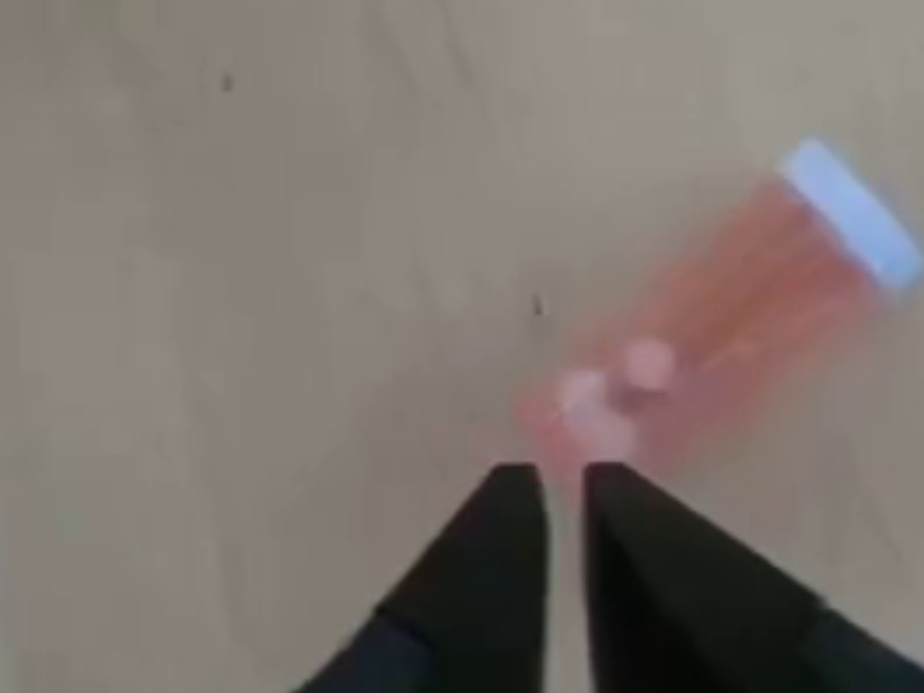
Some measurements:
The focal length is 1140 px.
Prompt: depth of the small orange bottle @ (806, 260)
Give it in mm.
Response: approx. 183 millimetres

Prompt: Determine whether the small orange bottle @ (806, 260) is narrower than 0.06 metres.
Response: yes

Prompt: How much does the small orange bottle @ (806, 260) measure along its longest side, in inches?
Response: approx. 2.6 inches

